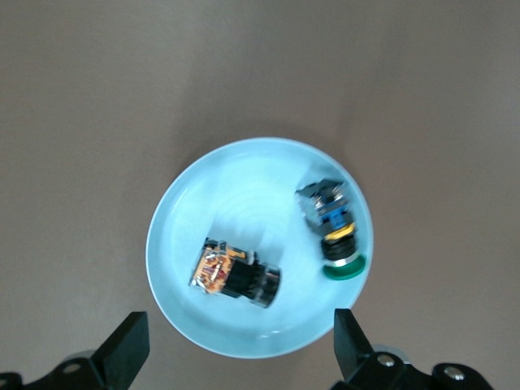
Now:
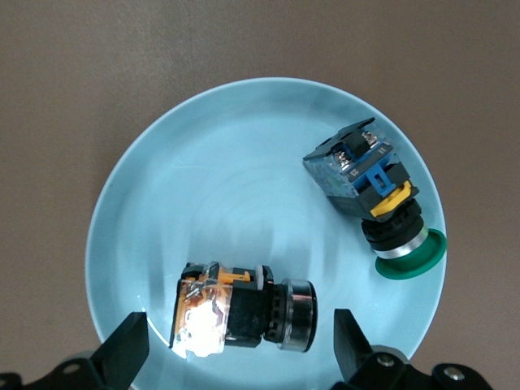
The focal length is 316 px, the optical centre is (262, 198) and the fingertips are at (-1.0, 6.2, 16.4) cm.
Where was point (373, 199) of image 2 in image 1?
[328, 229]
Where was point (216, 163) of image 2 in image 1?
[240, 180]
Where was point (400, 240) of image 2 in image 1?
[339, 256]
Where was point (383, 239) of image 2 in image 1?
[330, 253]
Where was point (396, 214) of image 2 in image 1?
[340, 241]
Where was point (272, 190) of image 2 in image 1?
[270, 205]
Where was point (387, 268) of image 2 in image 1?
[329, 271]
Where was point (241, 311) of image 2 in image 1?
[235, 274]
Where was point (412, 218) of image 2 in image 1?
[349, 246]
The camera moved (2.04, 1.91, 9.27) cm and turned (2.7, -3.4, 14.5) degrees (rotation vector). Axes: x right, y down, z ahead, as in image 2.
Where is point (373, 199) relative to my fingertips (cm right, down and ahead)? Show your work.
Same point in image 1: (328, 229)
Lens distortion: small
With the camera's turn undone = (328, 229) rotated by (-2.7, 3.4, -14.5) degrees = (356, 224)
Parallax in y = 224 - 199 = 25 px
Pixels from centre = 224 - 198 = 26 px
Depth = (focal length × move down - pixels from centre × move ahead) / parallax = (316 × 1.91 - 26 × 9.27) / 25 = (603.56 - 241.02) / 25 = 362.54 / 25 = 14.5 cm
Right of the camera = (x - centre x) × depth / focal length = (373 - 262) × 14.5 / 316 = 5.1 cm
Down from the camera = (y - centre y) × depth / focal length = (199 - 198) × 14.5 / 316 = 0.0 cm
Offset = (right, down, depth) - fingertips = (5.1, 0.0, 14.5) - (-1.0, 6.2, 16.4) = (6.1, -6.2, -1.9) cm
Between the fingers? no
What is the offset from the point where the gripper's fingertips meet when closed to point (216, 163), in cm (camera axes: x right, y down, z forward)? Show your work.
Same point in image 1: (240, 180)
Lens distortion: small
With the camera's turn undone = (240, 180) rotated by (-2.7, 3.4, -14.5) degrees = (257, 198)
Parallax in x = 257 - 216 = 41 px
Pixels from centre = 257 - 262 = -5 px
Depth = (focal length × move right - pixels from centre × move ahead) / parallax = (316 × 2.04 - (-5) × 9.27) / 41 = (644.64 - (-46.35)) / 41 = 690.99 / 41 = 16.9 cm
Right of the camera = (x - centre x) × depth / focal length = (216 - 262) × 16.9 / 316 = -2.5 cm
Down from the camera = (y - centre y) × depth / focal length = (163 - 198) × 16.9 / 316 = -1.9 cm
Offset = (right, down, depth) - fingertips = (-2.5, -1.9, 16.9) - (-1.0, 6.2, 16.4) = (-1.5, -8.1, 0.5) cm
Between the fingers? no
